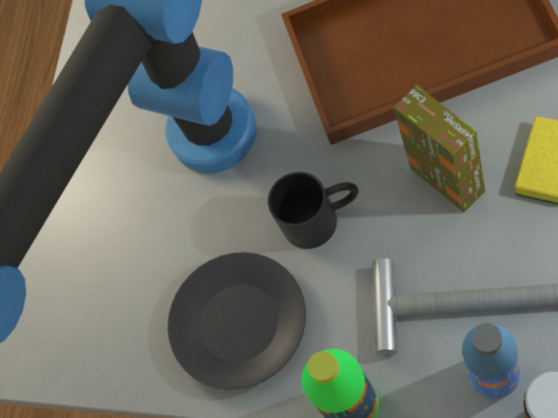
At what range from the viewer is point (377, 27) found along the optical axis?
145.3 cm

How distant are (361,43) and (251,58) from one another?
0.490 ft

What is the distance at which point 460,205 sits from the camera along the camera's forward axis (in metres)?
1.312

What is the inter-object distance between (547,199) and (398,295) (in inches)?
8.26

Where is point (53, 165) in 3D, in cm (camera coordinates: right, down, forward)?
(-23.6, -4.5, 115.6)

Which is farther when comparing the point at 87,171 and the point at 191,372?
the point at 87,171

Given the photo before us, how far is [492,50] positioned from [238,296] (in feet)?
1.467

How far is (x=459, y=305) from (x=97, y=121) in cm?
45.6

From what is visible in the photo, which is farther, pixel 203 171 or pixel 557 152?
pixel 203 171

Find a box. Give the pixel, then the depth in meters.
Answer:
[440,148], 1.199 meters

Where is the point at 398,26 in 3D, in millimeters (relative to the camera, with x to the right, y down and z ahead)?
(157, -239, 1446)

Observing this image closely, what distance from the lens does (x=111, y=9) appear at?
1.159 meters

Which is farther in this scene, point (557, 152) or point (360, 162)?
point (360, 162)

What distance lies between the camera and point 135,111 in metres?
1.491

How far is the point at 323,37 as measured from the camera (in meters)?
1.466

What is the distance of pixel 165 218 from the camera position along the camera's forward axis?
141.8 centimetres

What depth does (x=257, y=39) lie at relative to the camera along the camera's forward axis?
1.492 metres

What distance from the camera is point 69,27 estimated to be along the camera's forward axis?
5.161 feet

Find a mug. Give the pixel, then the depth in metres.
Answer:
(302, 204), 1.376 metres
